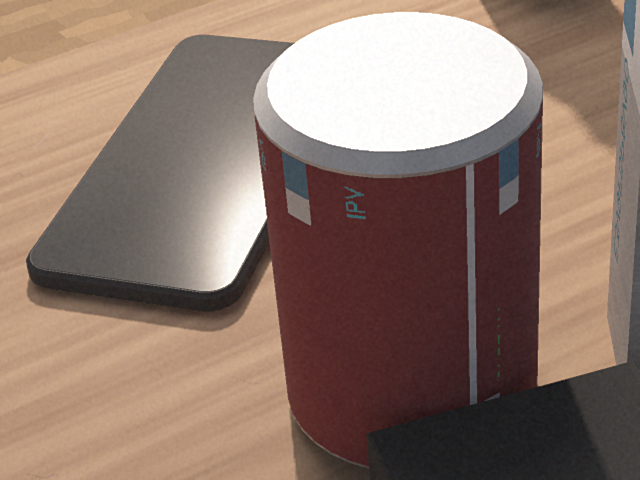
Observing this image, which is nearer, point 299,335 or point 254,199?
point 299,335

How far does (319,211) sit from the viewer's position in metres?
0.38

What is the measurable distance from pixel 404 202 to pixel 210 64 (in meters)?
0.25

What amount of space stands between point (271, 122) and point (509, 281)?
2.95 inches

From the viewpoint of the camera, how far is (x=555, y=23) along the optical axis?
2.035 ft

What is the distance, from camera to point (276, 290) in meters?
0.42

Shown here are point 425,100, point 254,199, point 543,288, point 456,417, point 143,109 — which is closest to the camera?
point 425,100

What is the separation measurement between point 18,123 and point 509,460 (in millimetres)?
277

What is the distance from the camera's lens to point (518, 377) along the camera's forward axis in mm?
423

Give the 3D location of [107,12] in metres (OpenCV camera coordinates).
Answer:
(-0.326, -0.349, 2.353)

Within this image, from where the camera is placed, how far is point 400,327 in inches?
15.47

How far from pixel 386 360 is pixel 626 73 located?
0.10 metres

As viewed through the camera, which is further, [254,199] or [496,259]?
[254,199]

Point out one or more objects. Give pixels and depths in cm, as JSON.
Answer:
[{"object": "can", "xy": [401, 221], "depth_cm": 37.2}]

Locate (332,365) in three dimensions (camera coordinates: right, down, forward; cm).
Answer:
(0.3, 3.4, 41.0)

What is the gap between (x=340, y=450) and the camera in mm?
430

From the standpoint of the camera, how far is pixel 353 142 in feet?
1.21

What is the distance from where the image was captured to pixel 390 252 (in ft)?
1.24
